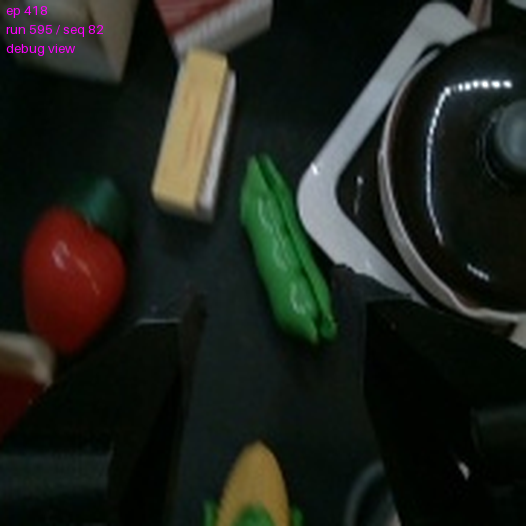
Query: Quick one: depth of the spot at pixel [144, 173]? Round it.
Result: Approx. 31 centimeters
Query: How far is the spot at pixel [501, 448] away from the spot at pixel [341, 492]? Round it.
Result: Approx. 21 centimeters
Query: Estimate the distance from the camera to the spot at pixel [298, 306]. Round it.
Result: Approx. 26 centimeters
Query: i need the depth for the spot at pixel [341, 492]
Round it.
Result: Approx. 27 centimeters
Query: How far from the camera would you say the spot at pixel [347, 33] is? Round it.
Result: Approx. 33 centimeters
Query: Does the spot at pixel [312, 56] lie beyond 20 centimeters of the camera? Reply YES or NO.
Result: YES
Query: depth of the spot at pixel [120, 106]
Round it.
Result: Approx. 31 centimeters
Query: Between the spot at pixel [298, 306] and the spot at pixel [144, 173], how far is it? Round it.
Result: Approx. 13 centimeters
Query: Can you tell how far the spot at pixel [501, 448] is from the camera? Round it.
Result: Approx. 7 centimeters
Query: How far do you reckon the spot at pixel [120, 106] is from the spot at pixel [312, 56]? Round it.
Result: Approx. 14 centimeters
